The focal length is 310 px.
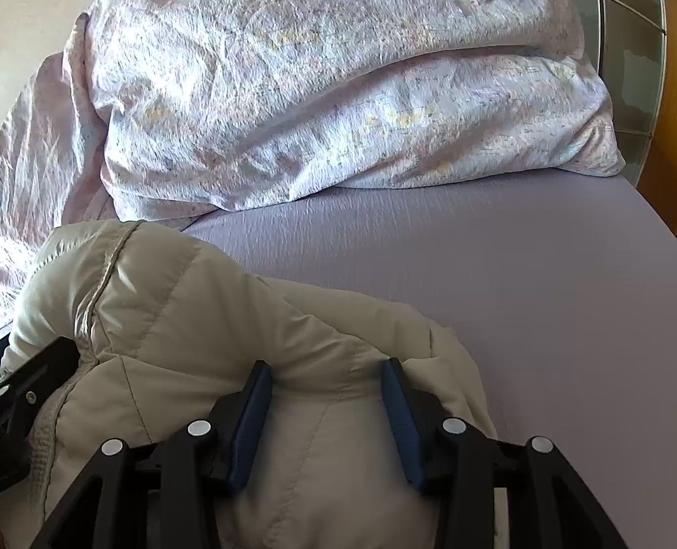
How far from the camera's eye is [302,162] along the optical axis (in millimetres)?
225

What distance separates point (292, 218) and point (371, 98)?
10.7 centimetres

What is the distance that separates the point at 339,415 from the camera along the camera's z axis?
0.345ft

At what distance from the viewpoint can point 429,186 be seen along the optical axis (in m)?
0.22

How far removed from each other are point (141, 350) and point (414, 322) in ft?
0.37

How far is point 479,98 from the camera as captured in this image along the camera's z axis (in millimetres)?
165

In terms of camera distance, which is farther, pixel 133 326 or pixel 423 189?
pixel 423 189

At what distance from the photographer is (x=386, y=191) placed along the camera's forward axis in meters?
0.22

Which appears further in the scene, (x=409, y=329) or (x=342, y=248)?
(x=342, y=248)

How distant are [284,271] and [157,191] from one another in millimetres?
141

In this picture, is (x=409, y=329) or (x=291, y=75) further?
(x=291, y=75)

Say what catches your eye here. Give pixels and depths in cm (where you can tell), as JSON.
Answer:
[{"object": "duvet", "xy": [329, 85], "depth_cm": 18.2}, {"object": "bed sheet", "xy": [503, 269], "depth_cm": 16.8}, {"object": "jacket", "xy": [210, 328]}]

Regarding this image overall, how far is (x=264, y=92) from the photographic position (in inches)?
7.33

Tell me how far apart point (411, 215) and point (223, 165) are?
146 millimetres

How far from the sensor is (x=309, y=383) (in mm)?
114

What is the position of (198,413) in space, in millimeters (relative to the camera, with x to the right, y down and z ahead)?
(-50, 49, 94)

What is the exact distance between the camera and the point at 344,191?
0.766 feet

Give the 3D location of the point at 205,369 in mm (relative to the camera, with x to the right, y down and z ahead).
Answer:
(-50, 35, 104)
